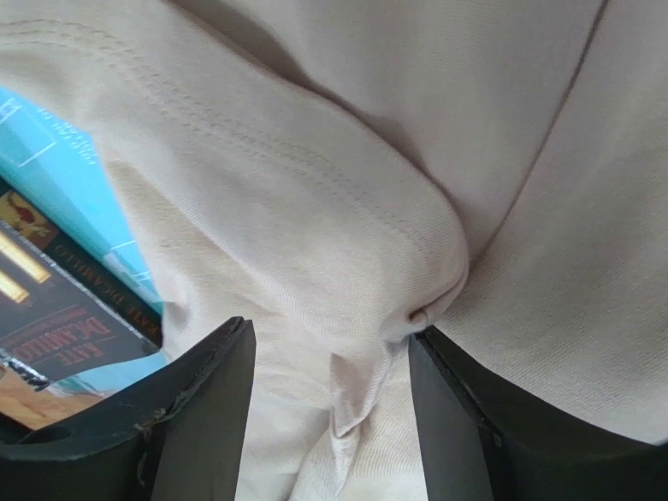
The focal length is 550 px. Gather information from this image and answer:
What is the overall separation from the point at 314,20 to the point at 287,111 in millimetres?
20

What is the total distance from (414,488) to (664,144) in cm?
18.9

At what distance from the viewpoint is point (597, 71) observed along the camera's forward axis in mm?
103

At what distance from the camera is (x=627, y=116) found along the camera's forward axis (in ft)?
0.345

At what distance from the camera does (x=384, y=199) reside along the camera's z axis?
0.128 meters

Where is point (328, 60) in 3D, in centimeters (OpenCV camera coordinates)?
(-0.1, -3.9, 11.4)

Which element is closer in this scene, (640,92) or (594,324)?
(640,92)

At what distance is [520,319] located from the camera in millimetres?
150

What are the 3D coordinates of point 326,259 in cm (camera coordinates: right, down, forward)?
(-0.2, 0.2, 14.4)

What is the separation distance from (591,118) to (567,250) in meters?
0.035

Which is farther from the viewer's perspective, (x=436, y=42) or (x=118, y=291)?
(x=118, y=291)

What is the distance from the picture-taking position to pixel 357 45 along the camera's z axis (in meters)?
0.111

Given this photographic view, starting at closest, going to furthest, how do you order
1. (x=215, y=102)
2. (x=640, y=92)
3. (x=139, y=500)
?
(x=139, y=500) → (x=640, y=92) → (x=215, y=102)

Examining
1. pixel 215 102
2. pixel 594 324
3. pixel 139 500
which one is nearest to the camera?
pixel 139 500

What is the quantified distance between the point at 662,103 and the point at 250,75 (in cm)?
8.0

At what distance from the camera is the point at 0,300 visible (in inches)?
11.04

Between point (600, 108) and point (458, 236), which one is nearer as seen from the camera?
point (600, 108)

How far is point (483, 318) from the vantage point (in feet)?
0.503

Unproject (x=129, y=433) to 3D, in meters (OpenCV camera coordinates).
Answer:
(-0.026, 0.024, 0.070)

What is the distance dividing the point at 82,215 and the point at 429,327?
0.158 metres

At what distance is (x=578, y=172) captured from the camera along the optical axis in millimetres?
117

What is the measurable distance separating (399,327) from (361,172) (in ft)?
0.151

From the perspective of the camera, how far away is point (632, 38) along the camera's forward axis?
0.315 ft
